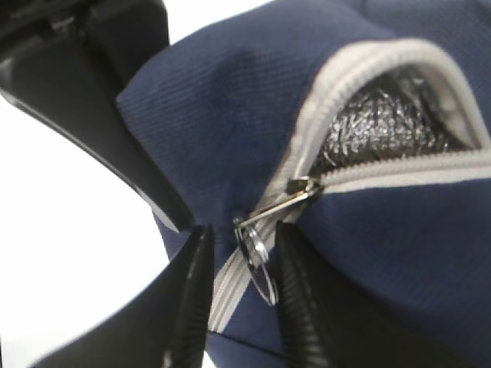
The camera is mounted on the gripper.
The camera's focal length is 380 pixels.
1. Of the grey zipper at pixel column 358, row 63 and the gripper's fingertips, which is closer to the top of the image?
the grey zipper at pixel column 358, row 63
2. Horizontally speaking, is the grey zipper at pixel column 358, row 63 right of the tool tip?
yes
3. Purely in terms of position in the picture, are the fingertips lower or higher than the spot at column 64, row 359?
higher
